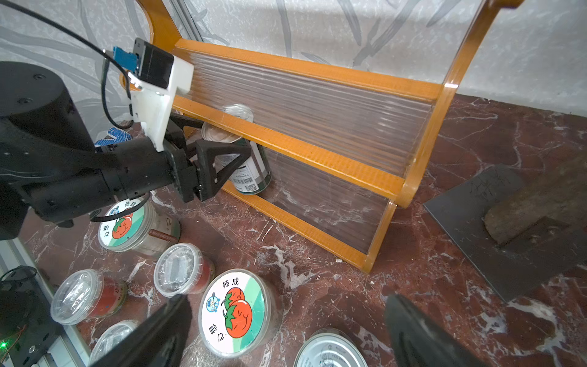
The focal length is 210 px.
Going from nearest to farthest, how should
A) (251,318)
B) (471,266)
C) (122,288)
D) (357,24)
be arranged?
1. (251,318)
2. (471,266)
3. (122,288)
4. (357,24)

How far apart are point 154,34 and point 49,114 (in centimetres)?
33.1

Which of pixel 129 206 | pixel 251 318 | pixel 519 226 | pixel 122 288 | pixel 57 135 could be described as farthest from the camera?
pixel 122 288

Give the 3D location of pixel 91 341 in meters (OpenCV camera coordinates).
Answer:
(-0.318, 0.239, 0.336)

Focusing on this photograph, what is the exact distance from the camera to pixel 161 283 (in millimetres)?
293

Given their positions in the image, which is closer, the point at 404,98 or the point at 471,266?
the point at 404,98

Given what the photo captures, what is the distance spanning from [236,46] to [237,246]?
64.2 centimetres

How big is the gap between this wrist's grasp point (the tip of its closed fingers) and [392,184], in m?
0.146

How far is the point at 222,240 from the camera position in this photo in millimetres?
371

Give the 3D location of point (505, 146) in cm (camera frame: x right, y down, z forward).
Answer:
(37.2, -6.1, 35.0)

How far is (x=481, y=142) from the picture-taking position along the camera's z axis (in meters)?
0.361

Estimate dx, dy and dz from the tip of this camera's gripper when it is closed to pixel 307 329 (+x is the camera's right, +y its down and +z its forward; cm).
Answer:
(2.7, 13.6, 19.0)

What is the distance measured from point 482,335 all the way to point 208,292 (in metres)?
0.335

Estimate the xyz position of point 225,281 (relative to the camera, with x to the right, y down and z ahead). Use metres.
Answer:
(-0.075, 0.110, 0.251)

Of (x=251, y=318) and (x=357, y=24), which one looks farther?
(x=357, y=24)

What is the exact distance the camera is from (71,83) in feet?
1.801

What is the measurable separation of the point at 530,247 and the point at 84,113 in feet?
3.203

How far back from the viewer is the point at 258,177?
1.135ft

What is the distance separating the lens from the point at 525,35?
344mm

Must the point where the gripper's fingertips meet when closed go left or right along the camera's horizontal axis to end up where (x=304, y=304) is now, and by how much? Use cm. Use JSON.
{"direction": "right", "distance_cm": 2.5}

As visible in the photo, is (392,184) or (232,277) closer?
(392,184)

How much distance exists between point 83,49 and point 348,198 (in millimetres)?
761

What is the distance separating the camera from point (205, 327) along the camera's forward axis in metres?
0.232

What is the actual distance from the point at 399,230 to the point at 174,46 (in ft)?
1.725

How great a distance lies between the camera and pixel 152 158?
225 millimetres

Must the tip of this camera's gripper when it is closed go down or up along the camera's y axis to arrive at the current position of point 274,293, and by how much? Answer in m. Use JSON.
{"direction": "down", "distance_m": 0.092}

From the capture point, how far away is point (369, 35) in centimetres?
46.6
